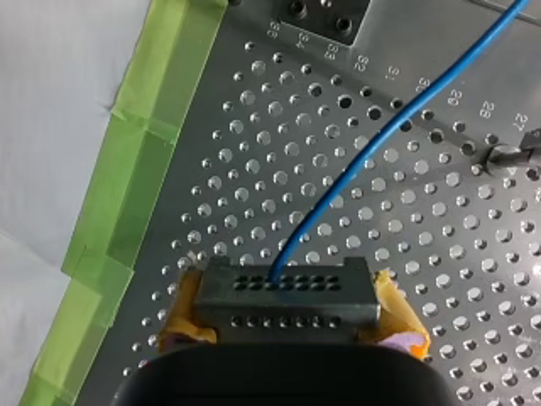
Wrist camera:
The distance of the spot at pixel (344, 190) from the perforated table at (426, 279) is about 8cm.
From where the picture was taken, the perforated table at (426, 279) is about 32cm away.
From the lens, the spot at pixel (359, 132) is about 32cm away.
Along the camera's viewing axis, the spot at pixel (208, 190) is 34cm out.
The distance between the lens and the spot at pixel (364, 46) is 32cm.
